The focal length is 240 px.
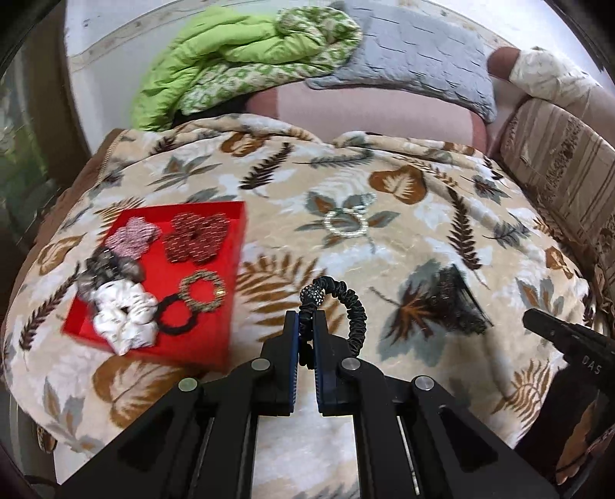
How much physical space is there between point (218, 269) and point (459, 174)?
1.963 ft

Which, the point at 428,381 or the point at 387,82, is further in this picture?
the point at 387,82

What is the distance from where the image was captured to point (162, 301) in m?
0.244

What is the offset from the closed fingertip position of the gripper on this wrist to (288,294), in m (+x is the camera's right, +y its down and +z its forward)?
(-0.020, 0.010, 0.141)

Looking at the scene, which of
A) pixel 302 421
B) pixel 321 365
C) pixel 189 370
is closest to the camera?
pixel 321 365

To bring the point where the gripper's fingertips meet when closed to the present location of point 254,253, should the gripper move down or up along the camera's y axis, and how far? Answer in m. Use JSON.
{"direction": "up", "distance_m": 0.039}

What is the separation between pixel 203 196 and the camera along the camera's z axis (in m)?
0.394

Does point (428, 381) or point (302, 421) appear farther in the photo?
point (302, 421)

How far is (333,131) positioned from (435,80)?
14.74 inches

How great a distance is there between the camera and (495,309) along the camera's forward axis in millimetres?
246

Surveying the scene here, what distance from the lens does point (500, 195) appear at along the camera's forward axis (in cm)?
44.5

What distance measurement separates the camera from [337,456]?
0.153 m

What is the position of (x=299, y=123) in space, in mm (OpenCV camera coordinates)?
(-17, -357, 566)

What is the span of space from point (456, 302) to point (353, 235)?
0.173m

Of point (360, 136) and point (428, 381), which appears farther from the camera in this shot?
point (360, 136)

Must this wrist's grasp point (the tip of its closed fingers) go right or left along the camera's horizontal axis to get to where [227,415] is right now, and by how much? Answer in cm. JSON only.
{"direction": "left", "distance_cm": 2.2}

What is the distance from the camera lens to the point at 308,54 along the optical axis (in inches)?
17.74

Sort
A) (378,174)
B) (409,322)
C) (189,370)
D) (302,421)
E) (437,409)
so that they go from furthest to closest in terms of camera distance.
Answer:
(378,174) → (409,322) → (189,370) → (302,421) → (437,409)

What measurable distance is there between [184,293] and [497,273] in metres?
0.455

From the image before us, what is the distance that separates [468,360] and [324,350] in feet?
0.767

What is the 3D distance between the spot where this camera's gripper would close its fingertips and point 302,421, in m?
0.124

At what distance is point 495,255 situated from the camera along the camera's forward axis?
1.051 feet

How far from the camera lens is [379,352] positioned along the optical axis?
22.2 cm

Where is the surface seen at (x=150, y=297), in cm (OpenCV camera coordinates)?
(-18.2, 4.8, 23.2)

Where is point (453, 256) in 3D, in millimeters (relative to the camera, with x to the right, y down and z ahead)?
(213, 1, 294)

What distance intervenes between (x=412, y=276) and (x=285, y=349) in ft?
0.831

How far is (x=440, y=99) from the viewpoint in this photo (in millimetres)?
533
